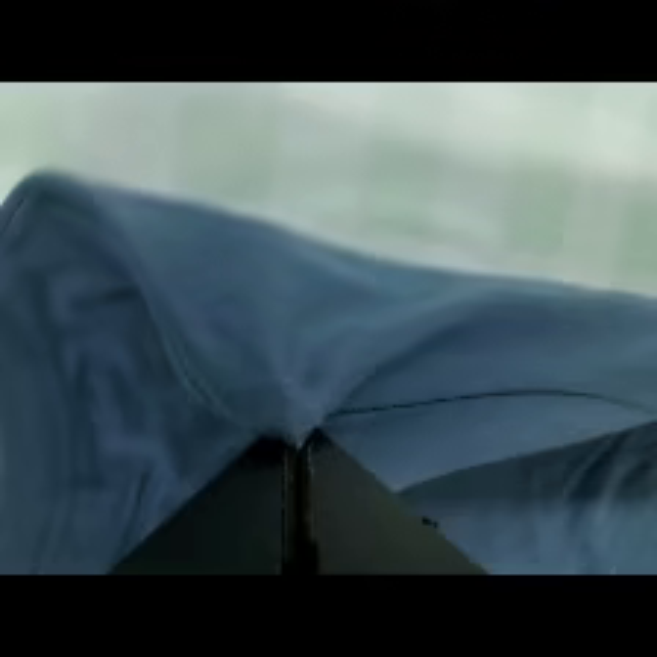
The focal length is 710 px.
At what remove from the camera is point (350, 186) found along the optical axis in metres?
0.292

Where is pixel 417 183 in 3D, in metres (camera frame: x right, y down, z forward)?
(0.048, -0.068, 0.304)

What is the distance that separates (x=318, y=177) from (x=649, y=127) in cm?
18.4

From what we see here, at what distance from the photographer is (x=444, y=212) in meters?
0.313

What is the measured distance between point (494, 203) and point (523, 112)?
4.2cm

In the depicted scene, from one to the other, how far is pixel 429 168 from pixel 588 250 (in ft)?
0.348

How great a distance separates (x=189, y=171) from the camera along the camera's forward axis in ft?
0.861

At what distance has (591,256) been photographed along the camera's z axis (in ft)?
1.170

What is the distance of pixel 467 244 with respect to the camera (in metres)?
0.323

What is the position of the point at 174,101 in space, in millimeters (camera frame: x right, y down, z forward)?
(-47, -86, 254)

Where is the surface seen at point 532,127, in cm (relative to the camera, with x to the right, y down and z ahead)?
(10.3, -9.7, 32.2)

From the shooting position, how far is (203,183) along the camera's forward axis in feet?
0.872

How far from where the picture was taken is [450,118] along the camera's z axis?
0.303 metres

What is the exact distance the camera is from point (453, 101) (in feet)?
0.989

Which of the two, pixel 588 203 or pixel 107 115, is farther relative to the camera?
pixel 588 203

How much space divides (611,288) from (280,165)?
19.7 centimetres

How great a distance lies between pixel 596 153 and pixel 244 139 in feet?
0.593

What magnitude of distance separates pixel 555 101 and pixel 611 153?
0.045 m

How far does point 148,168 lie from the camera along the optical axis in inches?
10.07

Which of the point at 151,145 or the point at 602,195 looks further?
the point at 602,195

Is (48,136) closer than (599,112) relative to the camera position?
Yes
